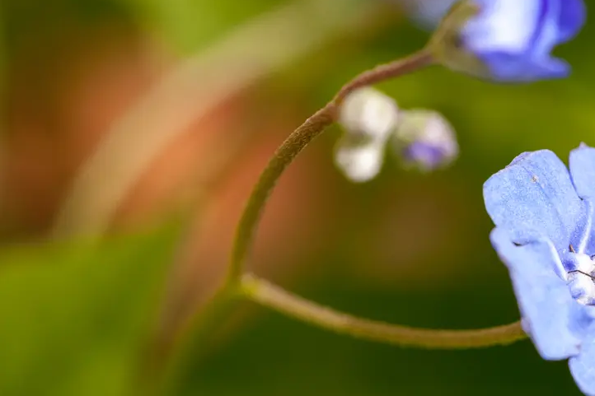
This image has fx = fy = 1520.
Check the length of the green stem at pixel column 374, row 326. Use centimetres. Reply in plain English.
=> 1.1 cm end to end.
Range to the blue flower bud at pixel column 513, row 23 in centimetres? Reply in plain English.
=> Somewhere near 5.7 cm.
